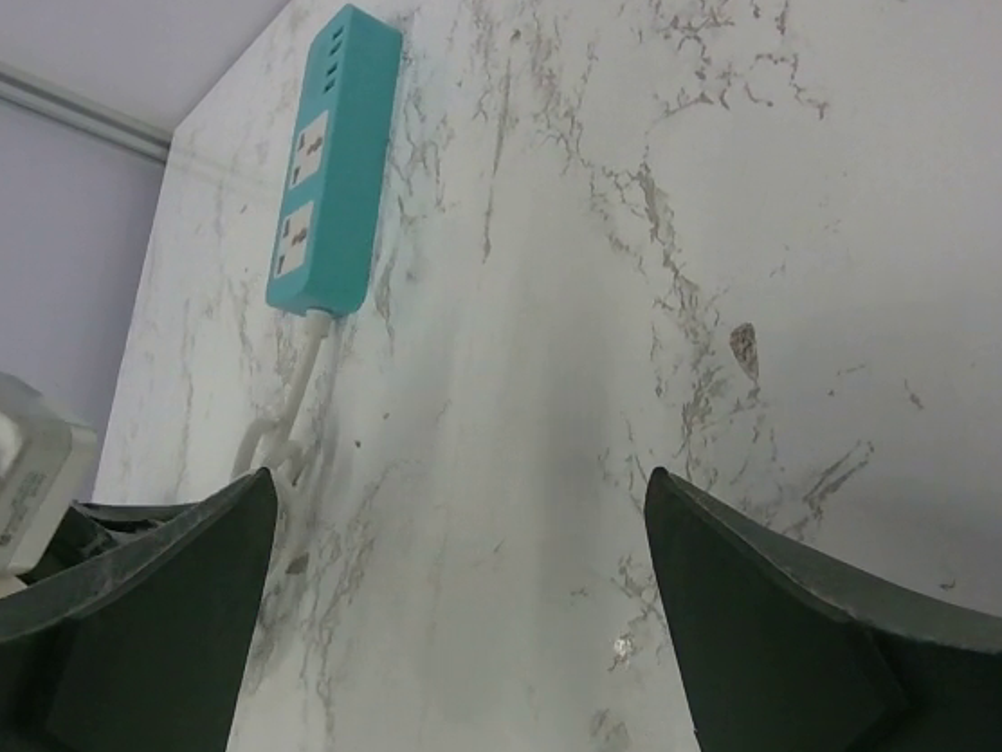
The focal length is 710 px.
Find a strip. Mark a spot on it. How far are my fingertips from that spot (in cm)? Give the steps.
Where the fingertips would meet: pixel (459, 490), depth ≈ 14.9 cm
Strip: pixel (332, 157), depth ≈ 33.7 cm
Forward = object depth − fingertip depth = 33.7 − 14.9 = 18.8 cm
Right of the fingertips ≈ -6.3 cm
Down from the fingertips ≈ -13.2 cm
Total distance = √(forward² + right² + down²) = √(18.8² + (-6.3)² + (-13.2)²) = 23.8 cm
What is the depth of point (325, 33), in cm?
36.9
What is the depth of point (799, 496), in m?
0.16
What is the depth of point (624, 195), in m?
0.22
